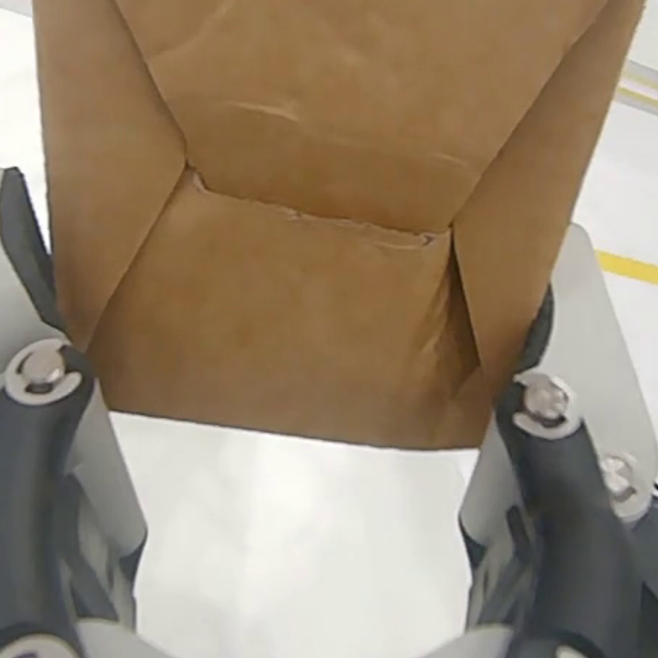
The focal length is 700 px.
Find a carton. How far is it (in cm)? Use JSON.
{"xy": [337, 32], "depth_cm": 8.6}
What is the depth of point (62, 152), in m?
0.095
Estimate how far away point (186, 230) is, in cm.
9.8
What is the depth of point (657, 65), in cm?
347.6
